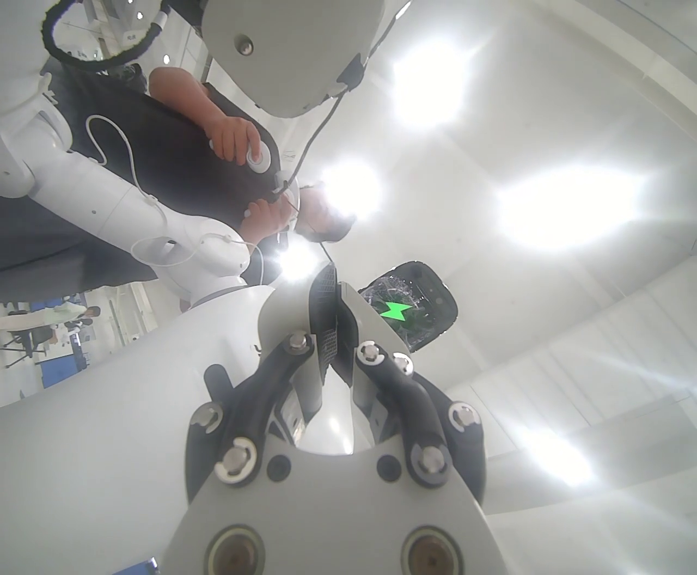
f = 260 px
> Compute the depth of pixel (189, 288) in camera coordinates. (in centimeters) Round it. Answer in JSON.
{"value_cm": 45}
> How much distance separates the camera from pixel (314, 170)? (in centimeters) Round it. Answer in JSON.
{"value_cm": 438}
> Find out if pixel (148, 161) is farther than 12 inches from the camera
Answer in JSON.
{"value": true}
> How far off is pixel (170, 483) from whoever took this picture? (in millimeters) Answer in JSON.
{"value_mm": 226}
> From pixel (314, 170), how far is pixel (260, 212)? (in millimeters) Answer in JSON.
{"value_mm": 4059}
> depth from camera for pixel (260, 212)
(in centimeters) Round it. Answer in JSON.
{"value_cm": 73}
